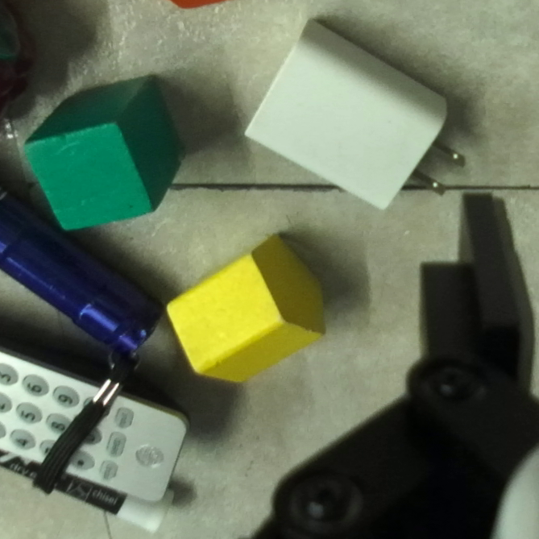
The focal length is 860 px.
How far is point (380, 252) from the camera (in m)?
0.318
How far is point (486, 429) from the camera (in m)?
0.099
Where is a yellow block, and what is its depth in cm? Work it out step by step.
Location: (245, 318)
Edges: (188, 356), (313, 275)
Apparent size = √((313 - 188)² + (356 - 275)²) = 149 px
True size ≈ 5.2 cm
Depth = focal length · true size / apparent size = 860 · 5.2 / 149 = 30.0 cm
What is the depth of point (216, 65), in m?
0.287
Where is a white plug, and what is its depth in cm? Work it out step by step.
Location: (352, 118)
Edges: (277, 76), (421, 159)
Apparent size = √((421 - 277)² + (159 - 76)²) = 166 px
True size ≈ 5.2 cm
Depth = focal length · true size / apparent size = 860 · 5.2 / 166 = 26.9 cm
